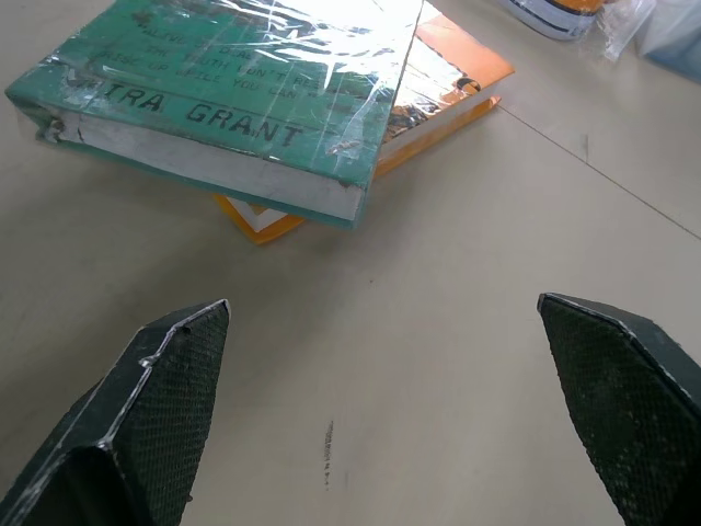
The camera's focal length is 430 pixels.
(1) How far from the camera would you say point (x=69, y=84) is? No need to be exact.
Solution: 0.18 m.
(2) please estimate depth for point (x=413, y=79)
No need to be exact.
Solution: 0.27 m.
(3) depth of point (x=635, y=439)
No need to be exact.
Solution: 0.07 m.
